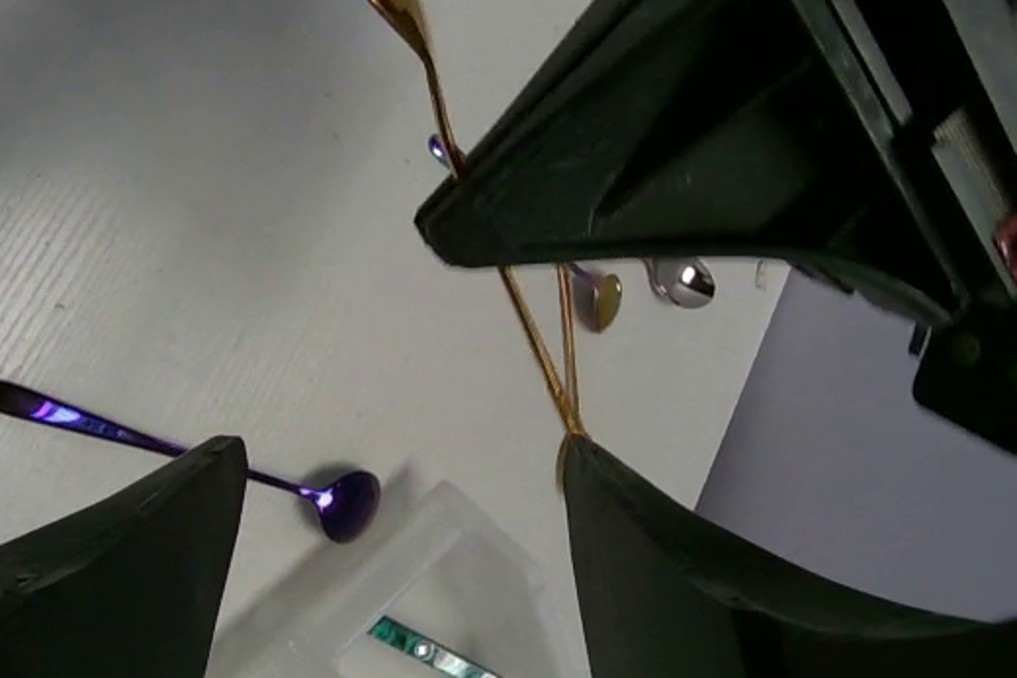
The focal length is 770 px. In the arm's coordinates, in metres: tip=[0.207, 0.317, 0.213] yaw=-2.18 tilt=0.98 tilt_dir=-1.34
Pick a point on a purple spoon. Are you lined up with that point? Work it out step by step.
Purple spoon: at (106, 426)
Going straight down, the gripper lands at: (45, 326)
Gap right in the picture ≈ 0.018 m
Gap up in the picture ≈ -0.043 m
Picture right, in the arm's axes = (cos(yaw), sin(yaw)) = (cos(-2.18), sin(-2.18)) = (-0.572, -0.820)
Picture up, in the arm's axes = (-sin(yaw), cos(yaw)) = (0.820, -0.572)
Move = gap right × picture right + gap up × picture up = 0.018 × (-0.572, -0.820) + (-0.043) × (0.820, -0.572) = (-0.046, 0.010) m
Target = tip + move = (0.207, 0.317) + (-0.046, 0.010) = (0.161, 0.327) m
Distance to move = √((-0.046)² + 0.010²) = 0.047 m
Lined up (within 0.02 m)? 0.047 ≥ 0.02, so no
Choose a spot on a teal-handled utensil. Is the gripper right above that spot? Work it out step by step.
Teal-handled utensil: at (454, 663)
Going straight down, the gripper lands at: (45, 326)
Gap right in the picture ≈ 0.187 m
Gap up in the picture ≈ -0.211 m
Picture right, in the arm's axes = (cos(yaw), sin(yaw)) = (cos(-2.18), sin(-2.18)) = (-0.572, -0.820)
Picture up, in the arm's axes = (-sin(yaw), cos(yaw)) = (0.820, -0.572)
Move = gap right × picture right + gap up × picture up = 0.187 × (-0.572, -0.820) + (-0.211) × (0.820, -0.572) = (-0.280, -0.033) m
Target = tip + move = (0.207, 0.317) + (-0.280, -0.033) = (-0.073, 0.284) m
Distance to move = √((-0.280)² + (-0.033)²) = 0.282 m
Lined up (within 0.02 m)? 0.282 ≥ 0.02, so no
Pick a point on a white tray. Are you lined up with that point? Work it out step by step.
White tray: at (439, 544)
Going straight down, the gripper lands at: (45, 326)
Gap right in the picture ≈ 0.166 m
Gap up in the picture ≈ -0.127 m
Picture right, in the arm's axes = (cos(yaw), sin(yaw)) = (cos(-2.18), sin(-2.18)) = (-0.572, -0.820)
Picture up, in the arm's axes = (-sin(yaw), cos(yaw)) = (0.820, -0.572)
Move = gap right × picture right + gap up × picture up = 0.166 × (-0.572, -0.820) + (-0.127) × (0.820, -0.572) = (-0.199, -0.063) m
Target = tip + move = (0.207, 0.317) + (-0.199, -0.063) = (0.008, 0.254) m
Distance to move = √((-0.199)² + (-0.063)²) = 0.209 m
Lined up (within 0.02 m)? 0.209 ≥ 0.02, so no
